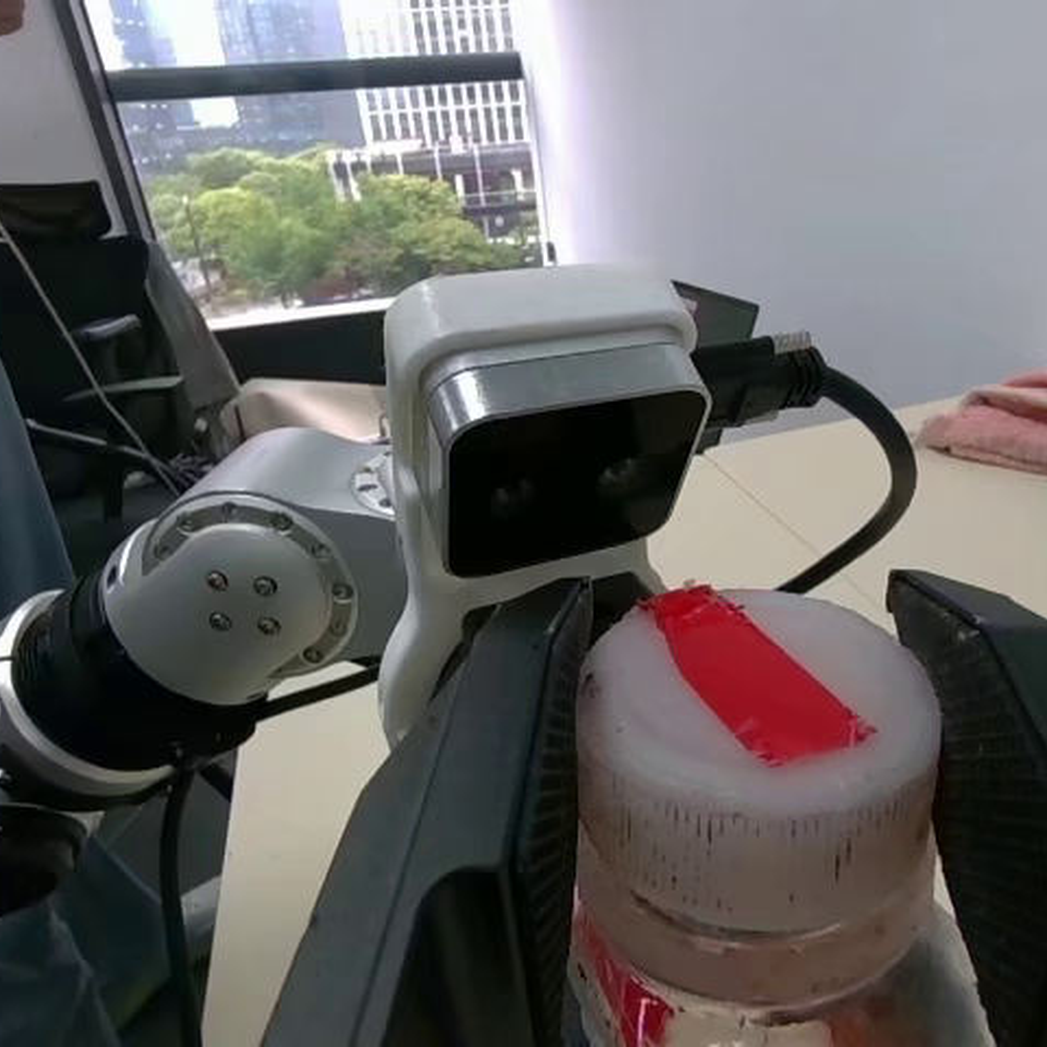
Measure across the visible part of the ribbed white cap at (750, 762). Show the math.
Actual size ~ 3.3 cm
Opposite edges: (581, 762), (934, 762)
Size in the image = 934 - 581 = 353 px
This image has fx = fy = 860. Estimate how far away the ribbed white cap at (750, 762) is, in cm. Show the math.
Distance = focal length * actual size / size in the image = 860 * 3.3 / 353 = 8.0 cm
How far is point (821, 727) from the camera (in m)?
0.080
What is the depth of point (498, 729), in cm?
6.7
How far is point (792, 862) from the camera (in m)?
0.076
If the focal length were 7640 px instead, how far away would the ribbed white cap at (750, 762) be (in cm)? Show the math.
Distance = focal length * actual size / size in the image = 7640 * 3.3 / 353 = 71.4 cm
